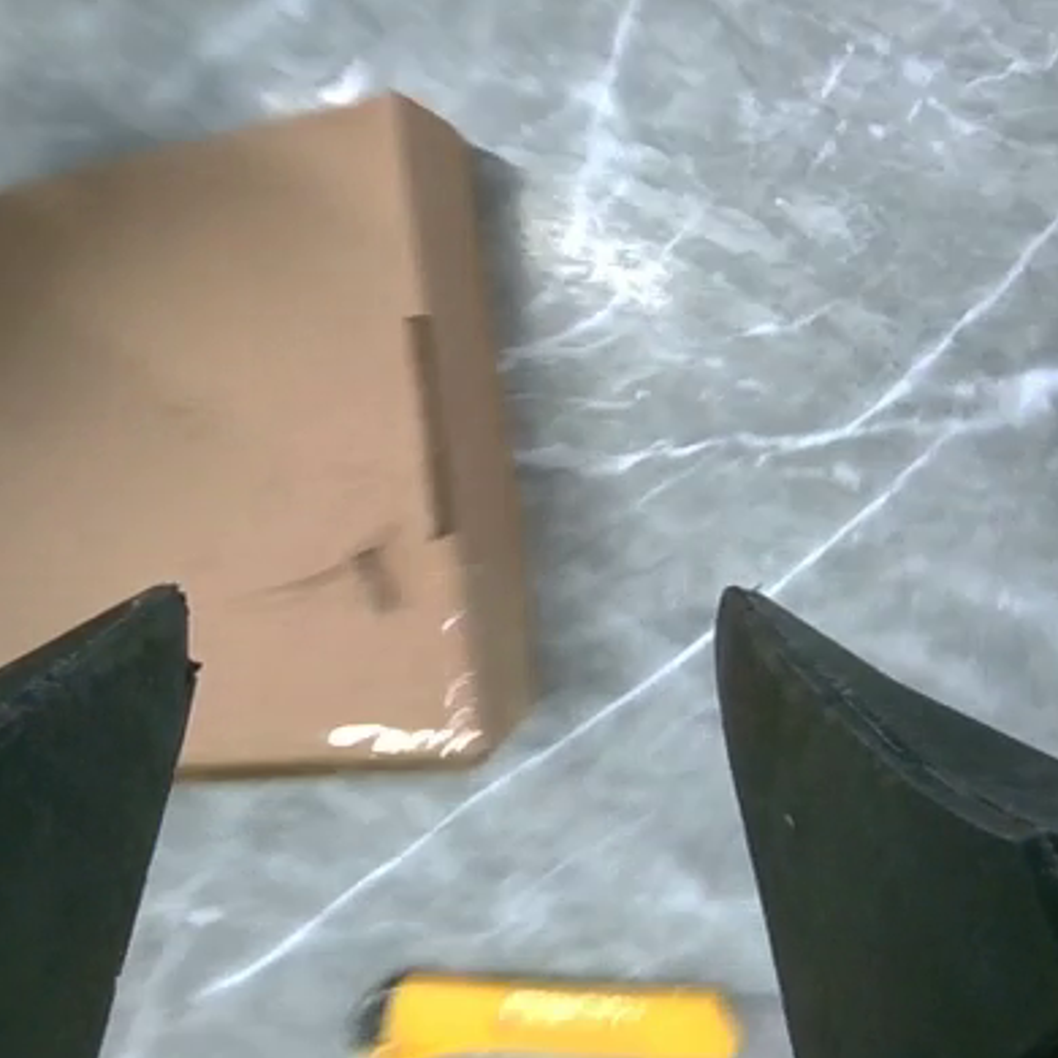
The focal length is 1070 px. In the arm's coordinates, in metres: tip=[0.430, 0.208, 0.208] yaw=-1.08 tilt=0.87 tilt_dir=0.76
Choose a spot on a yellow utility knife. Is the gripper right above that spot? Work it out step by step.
Yellow utility knife: at (416, 1018)
Going straight down, the gripper lands at: (663, 513)
Offset right in the image ≈ -0.078 m
Offset up in the image ≈ -0.171 m
Image right, in the arm's axes = (cos(yaw), sin(yaw)) = (cos(-1.08), sin(-1.08)) = (0.471, -0.882)
Image up, in the arm's axes = (-sin(yaw), cos(yaw)) = (0.882, 0.471)
Move = offset right × image right + offset up × image up = -0.078 × (0.471, -0.882) + (-0.171) × (0.882, 0.471) = (-0.188, -0.012) m
Target = tip + move = (0.430, 0.208) + (-0.188, -0.012) = (0.242, 0.196) m
Distance to move = √((-0.188)² + (-0.012)²) = 0.188 m
Lined up (within 0.02 m)? 0.188 ≥ 0.02, so no
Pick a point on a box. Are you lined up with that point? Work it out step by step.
Box: at (199, 364)
Going straight down, the gripper lands at: (663, 513)
Offset right in the image ≈ -0.120 m
Offset up in the image ≈ 0.044 m
Image right, in the arm's axes = (cos(yaw), sin(yaw)) = (cos(-1.08), sin(-1.08)) = (0.471, -0.882)
Image up, in the arm's axes = (-sin(yaw), cos(yaw)) = (0.882, 0.471)
Move = offset right × image right + offset up × image up = -0.120 × (0.471, -0.882) + 0.044 × (0.882, 0.471) = (-0.018, 0.127) m
Target = tip + move = (0.430, 0.208) + (-0.018, 0.127) = (0.412, 0.335) m
Distance to move = √((-0.018)² + 0.127²) = 0.128 m
Lined up (within 0.02 m)? 0.128 ≥ 0.02, so no
